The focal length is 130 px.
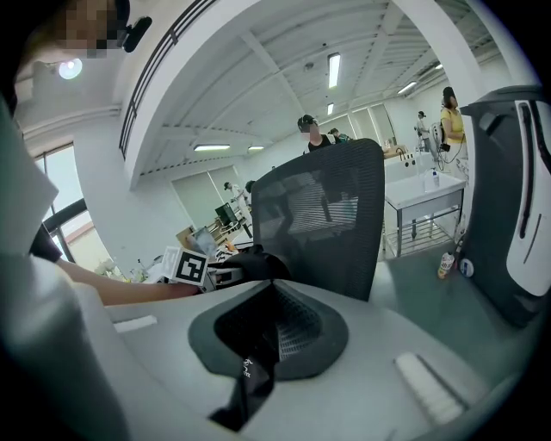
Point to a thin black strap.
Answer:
(251, 371)

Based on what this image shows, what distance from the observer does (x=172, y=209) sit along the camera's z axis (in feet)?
10.945

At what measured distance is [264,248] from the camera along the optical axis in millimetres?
475

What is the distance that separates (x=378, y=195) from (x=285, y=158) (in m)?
5.705

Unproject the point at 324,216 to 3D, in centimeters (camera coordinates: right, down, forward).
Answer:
(9.3, 0.0, 22.9)

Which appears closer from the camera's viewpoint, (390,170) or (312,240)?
(312,240)

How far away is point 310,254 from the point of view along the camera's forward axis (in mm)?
268

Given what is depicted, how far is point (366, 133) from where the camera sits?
409.5cm

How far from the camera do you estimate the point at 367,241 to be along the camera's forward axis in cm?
15.8

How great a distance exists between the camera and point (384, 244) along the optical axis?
4.149 feet

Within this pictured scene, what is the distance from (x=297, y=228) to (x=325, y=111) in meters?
5.702

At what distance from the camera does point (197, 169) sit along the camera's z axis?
4.261 metres

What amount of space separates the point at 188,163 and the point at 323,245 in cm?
518.4

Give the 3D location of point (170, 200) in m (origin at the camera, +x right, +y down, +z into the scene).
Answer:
(-3.075, -0.480, 3.304)

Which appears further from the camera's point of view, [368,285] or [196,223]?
[196,223]

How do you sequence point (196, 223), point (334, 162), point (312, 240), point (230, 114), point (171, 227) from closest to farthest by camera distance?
point (334, 162)
point (312, 240)
point (230, 114)
point (171, 227)
point (196, 223)

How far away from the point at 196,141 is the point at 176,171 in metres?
1.739

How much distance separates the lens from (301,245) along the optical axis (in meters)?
0.293
